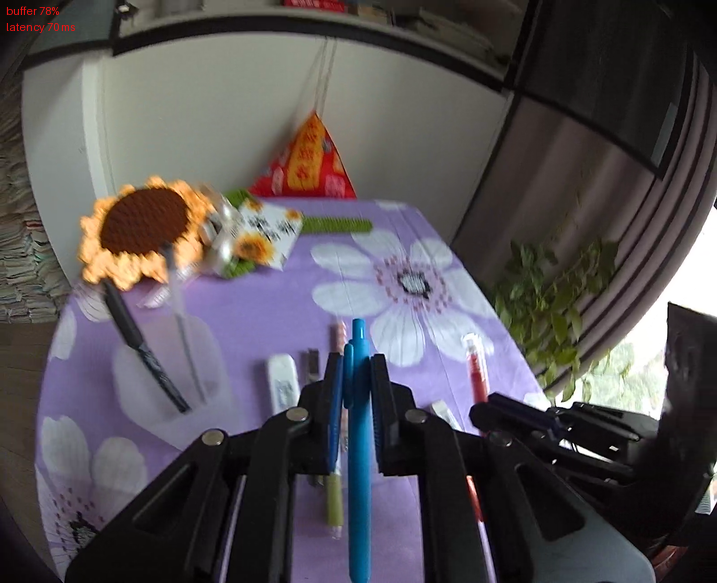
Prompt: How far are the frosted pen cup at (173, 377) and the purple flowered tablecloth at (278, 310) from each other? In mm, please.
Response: about 144 millimetres

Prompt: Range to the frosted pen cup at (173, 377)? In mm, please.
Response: about 147 millimetres

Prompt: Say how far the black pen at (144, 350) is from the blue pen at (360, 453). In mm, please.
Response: about 135 millimetres

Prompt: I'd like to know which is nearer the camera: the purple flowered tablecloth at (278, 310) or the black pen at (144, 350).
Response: the black pen

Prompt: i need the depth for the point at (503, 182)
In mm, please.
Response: about 749 millimetres

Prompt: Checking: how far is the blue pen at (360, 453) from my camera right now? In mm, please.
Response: about 104 millimetres

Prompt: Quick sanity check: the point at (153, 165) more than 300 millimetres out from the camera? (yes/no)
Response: yes

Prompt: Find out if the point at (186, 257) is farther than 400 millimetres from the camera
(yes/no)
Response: no

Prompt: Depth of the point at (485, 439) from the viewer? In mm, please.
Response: about 68 millimetres

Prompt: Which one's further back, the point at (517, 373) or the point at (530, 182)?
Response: the point at (530, 182)

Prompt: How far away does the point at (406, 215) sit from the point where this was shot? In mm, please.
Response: about 486 millimetres

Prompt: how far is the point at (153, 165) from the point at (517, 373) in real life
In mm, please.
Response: about 784 millimetres

